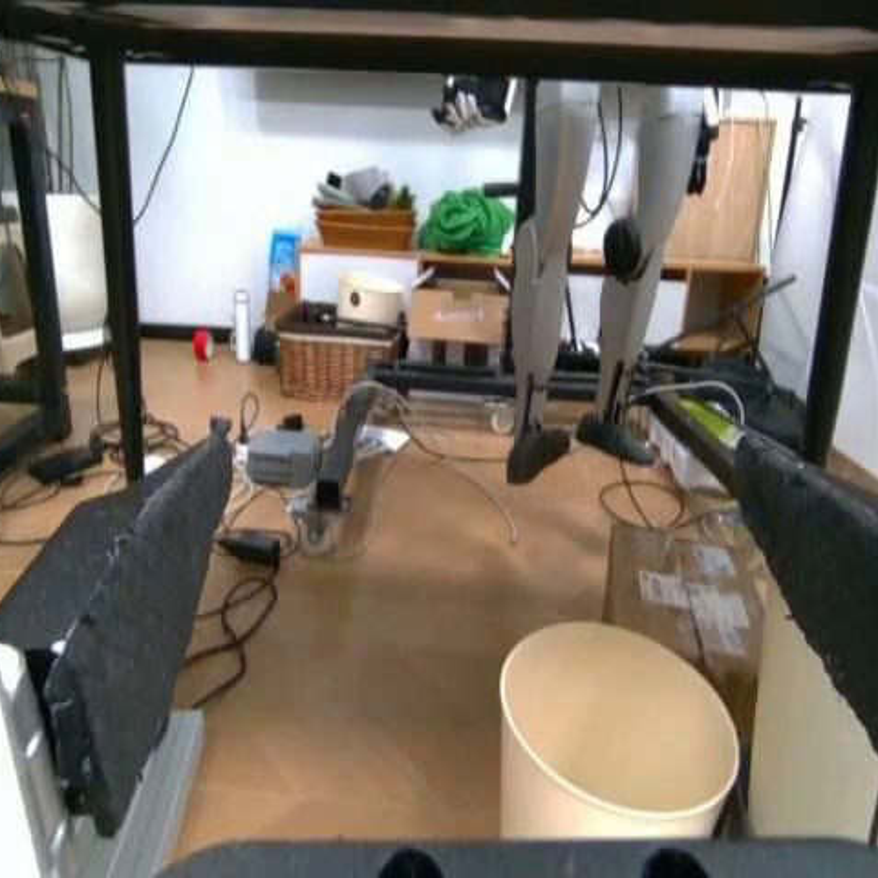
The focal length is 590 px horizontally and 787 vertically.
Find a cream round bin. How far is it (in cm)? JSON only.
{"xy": [610, 750], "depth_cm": 70.0}
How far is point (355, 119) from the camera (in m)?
2.517
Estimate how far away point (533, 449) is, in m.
1.199
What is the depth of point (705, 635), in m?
0.779
